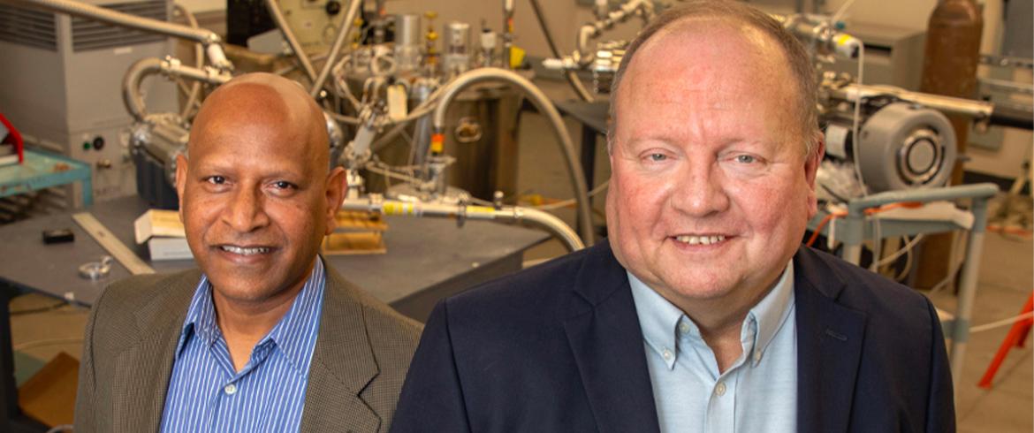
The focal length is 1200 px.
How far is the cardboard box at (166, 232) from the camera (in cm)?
254.7
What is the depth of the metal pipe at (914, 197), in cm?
277.5
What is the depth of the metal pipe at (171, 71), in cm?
299.2
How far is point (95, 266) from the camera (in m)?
2.445
